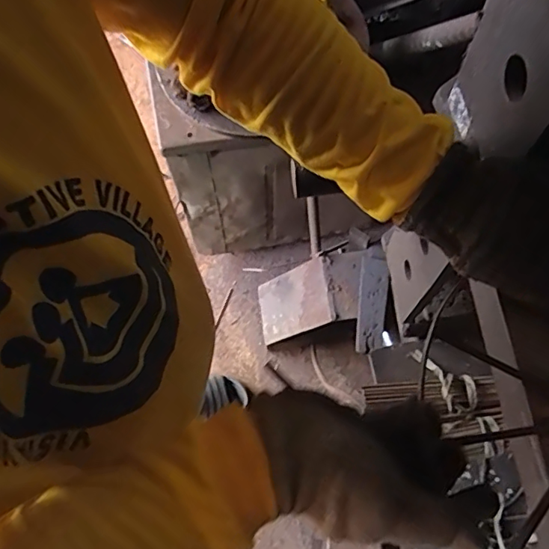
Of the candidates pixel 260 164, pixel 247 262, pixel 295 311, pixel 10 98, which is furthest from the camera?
pixel 247 262

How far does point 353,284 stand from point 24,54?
37.77 inches

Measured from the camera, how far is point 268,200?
1.182 meters

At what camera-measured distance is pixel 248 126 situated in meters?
0.381

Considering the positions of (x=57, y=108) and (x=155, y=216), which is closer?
(x=57, y=108)

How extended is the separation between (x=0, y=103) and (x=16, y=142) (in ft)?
0.055

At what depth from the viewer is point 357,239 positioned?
1.152 m

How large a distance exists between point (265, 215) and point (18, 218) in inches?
40.27

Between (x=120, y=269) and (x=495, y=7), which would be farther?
(x=495, y=7)

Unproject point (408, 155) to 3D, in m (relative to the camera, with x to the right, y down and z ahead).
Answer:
(0.086, -0.076, 0.330)

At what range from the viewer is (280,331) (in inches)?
47.68

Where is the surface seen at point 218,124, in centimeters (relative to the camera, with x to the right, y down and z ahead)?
(-6.1, -16.2, 55.4)

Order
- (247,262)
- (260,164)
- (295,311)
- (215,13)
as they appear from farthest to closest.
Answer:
(247,262) > (295,311) > (260,164) > (215,13)

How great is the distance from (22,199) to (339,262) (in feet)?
3.205

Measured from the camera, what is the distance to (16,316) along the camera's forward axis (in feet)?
0.759

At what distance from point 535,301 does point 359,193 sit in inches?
5.33

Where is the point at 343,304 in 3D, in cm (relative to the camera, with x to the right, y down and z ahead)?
(15.0, 6.6, 111.3)

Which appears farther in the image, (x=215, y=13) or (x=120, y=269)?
(x=215, y=13)

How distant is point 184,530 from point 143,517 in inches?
0.89

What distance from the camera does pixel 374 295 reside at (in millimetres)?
1088

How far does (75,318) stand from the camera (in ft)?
0.884

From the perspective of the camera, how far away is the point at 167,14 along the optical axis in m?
0.304

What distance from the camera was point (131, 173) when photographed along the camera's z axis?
29.8 cm
